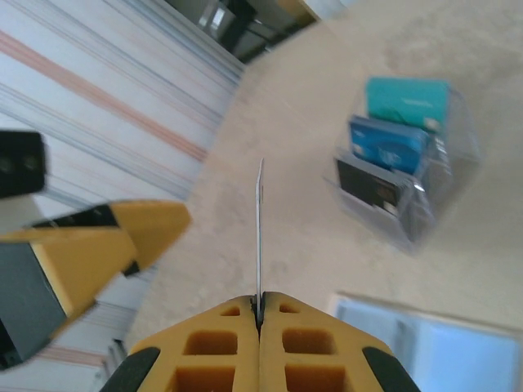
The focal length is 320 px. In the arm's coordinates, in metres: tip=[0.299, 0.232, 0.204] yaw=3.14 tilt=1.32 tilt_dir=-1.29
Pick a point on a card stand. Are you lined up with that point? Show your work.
Card stand: at (422, 202)
Where the gripper would land, going straight down: below the picture
Error right in the picture: about 0.010 m
Error up in the picture: about 0.124 m
Picture right, in the arm's axes = (cos(yaw), sin(yaw)) = (cos(3.14), sin(3.14)) = (-1.000, 0.002)
Picture up, in the arm's axes = (-sin(yaw), cos(yaw)) = (-0.002, -1.000)
Move = error right * picture right + error up * picture up = 0.010 * (-1.000, 0.002) + 0.124 * (-0.002, -1.000) = (-0.010, -0.124) m
Target = tip + move = (0.299, 0.232) + (-0.010, -0.124) = (0.289, 0.108) m
Distance to move = sqrt((-0.010)^2 + (-0.124)^2) = 0.124 m
Lined up (within 0.02 m)? 0.124 >= 0.02, so no
